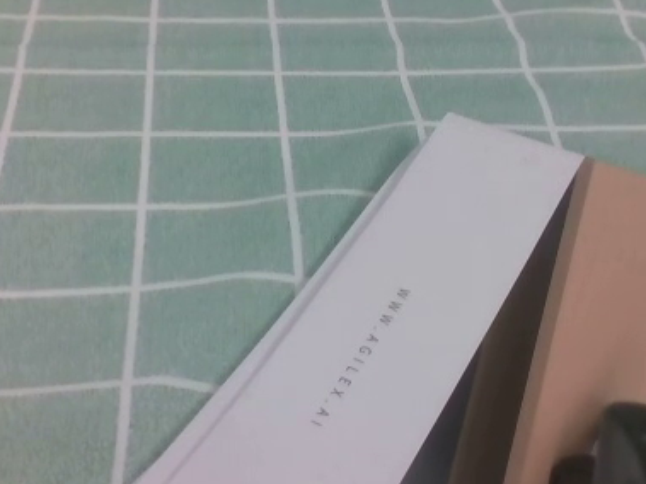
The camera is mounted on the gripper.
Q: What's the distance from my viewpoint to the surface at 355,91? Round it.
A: 0.39 m
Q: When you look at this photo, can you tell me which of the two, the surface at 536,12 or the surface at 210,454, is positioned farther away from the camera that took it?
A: The surface at 536,12
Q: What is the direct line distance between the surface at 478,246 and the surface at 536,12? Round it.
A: 0.18 m
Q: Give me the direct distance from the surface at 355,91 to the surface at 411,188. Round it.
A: 0.08 m
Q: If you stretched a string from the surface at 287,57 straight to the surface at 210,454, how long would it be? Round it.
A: 0.20 m
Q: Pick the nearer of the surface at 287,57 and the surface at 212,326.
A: The surface at 212,326
